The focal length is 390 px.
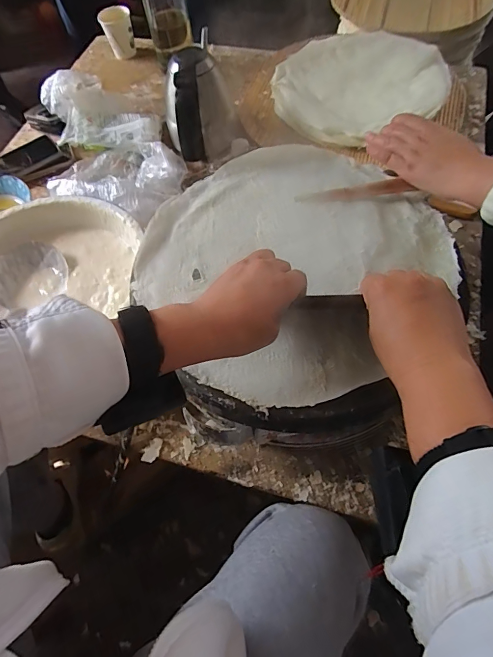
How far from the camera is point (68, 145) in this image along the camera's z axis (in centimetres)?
79.4

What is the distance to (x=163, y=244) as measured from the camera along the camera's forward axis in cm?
48.1

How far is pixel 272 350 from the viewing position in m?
0.399

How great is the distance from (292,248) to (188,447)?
281 mm

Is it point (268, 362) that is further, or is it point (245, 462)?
point (245, 462)

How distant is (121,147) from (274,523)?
27.71 inches

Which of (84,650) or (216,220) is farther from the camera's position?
(84,650)

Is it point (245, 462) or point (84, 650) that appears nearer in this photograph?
point (245, 462)

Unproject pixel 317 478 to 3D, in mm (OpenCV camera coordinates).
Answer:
(86, 183, 479)

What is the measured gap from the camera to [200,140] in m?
0.758

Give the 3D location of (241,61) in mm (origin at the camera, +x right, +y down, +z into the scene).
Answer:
(-11, -630, 927)

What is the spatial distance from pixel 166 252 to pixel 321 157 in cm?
24.3

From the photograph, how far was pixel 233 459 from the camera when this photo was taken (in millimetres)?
498

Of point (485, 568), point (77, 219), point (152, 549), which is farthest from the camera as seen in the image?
point (152, 549)

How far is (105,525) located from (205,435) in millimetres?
588

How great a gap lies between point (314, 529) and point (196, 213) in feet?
1.300

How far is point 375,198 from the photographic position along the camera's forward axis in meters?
0.482

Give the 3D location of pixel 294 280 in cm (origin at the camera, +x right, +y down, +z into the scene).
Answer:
(4.3, -4.2, 34.9)

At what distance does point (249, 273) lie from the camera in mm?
331

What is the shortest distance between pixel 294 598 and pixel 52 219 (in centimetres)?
59.4

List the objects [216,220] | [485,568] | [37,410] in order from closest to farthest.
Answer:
[485,568] < [37,410] < [216,220]

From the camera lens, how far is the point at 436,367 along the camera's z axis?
0.270 m

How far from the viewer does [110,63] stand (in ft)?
3.132
